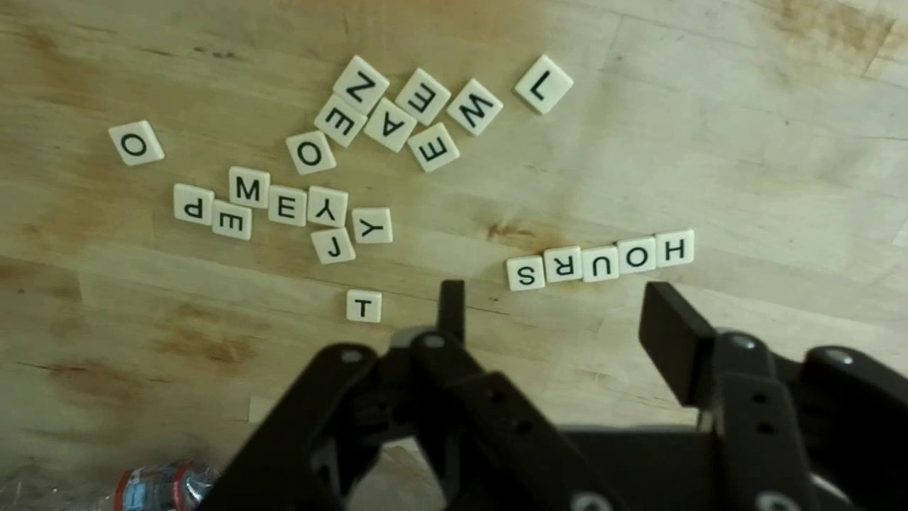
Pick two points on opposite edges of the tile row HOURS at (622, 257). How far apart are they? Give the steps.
True size ≈ 9.4 cm
Opposite edges: (507, 274), (694, 247)
Apparent size = sqrt((694 - 507)^2 + (274 - 247)^2) = 189 px
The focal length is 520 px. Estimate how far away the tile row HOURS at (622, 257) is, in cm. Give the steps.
Distance from the camera = focal length * true size / apparent size = 520 * 9.4 / 189 = 25.9 cm
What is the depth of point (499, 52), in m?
0.222
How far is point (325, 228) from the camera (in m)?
0.265
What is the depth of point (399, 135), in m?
0.237
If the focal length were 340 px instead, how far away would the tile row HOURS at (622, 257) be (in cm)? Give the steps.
Distance from the camera = focal length * true size / apparent size = 340 * 9.4 / 189 = 16.9 cm
